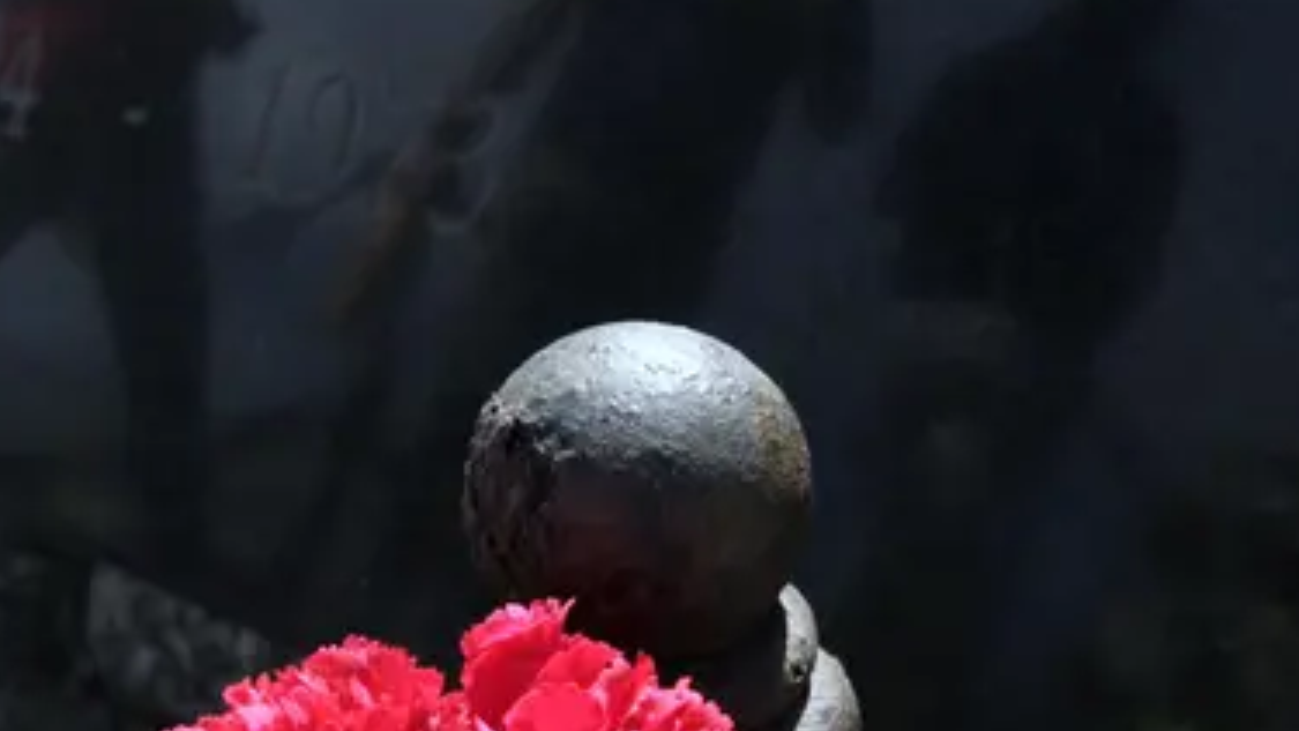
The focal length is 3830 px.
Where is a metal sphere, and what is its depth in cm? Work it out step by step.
Position in the image: (642, 486)
Opposite edges: (479, 410), (794, 559)
Span in pixels = √((794 - 479)² + (559 - 410)²) = 348 px
Real span ≈ 5.7 cm
Distance from the camera = focal length × real span / span in pixels = 3830 × 5.7 / 348 = 62.7 cm
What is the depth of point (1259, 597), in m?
0.820
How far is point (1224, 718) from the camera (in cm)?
82.7
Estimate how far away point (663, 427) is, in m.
0.623
